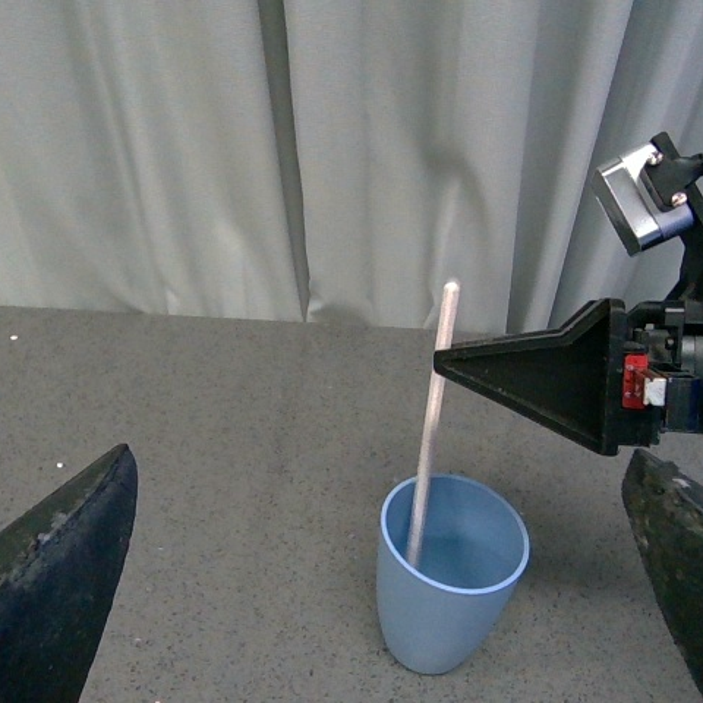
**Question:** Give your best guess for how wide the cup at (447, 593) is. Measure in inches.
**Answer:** 3.0 inches

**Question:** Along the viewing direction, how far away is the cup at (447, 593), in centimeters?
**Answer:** 28.4 centimeters

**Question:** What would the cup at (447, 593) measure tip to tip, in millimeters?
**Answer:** 116 millimeters

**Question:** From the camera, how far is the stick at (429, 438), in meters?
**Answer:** 0.309 meters

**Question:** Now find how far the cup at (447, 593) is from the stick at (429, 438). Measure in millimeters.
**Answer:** 77 millimeters

